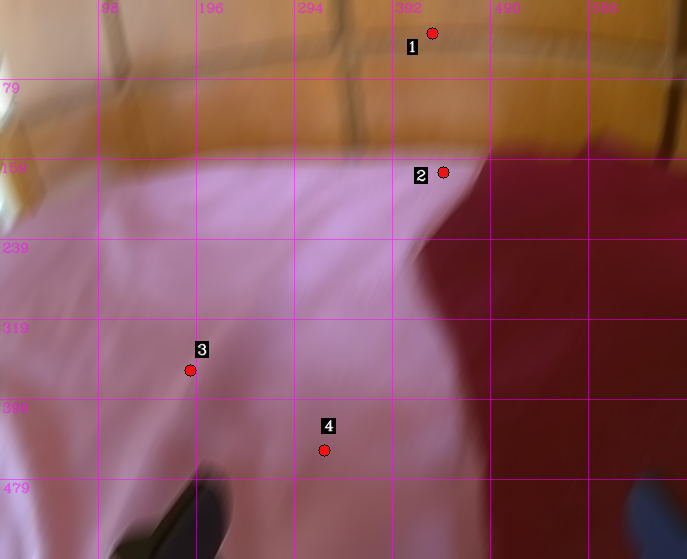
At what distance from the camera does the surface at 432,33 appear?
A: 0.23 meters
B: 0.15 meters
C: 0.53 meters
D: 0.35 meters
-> C
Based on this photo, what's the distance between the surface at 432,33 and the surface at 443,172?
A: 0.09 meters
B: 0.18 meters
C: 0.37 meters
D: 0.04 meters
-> B
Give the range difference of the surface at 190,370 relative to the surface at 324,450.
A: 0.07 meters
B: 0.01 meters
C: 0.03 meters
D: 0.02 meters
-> A
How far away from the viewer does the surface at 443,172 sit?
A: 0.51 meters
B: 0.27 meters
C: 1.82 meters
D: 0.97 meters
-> A
